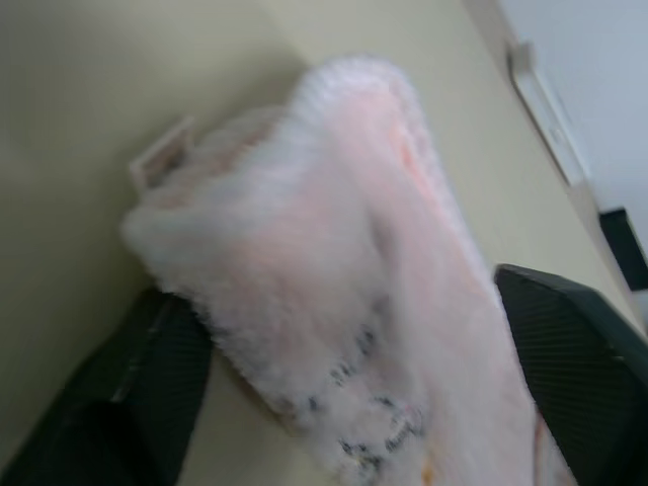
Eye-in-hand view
The point at [153, 100] sits 9 cm from the camera.
The point at [203, 276] sits 7 cm from the camera.
The point at [524, 285] sits 9 cm from the camera.
The point at [569, 321] sits 7 cm from the camera.
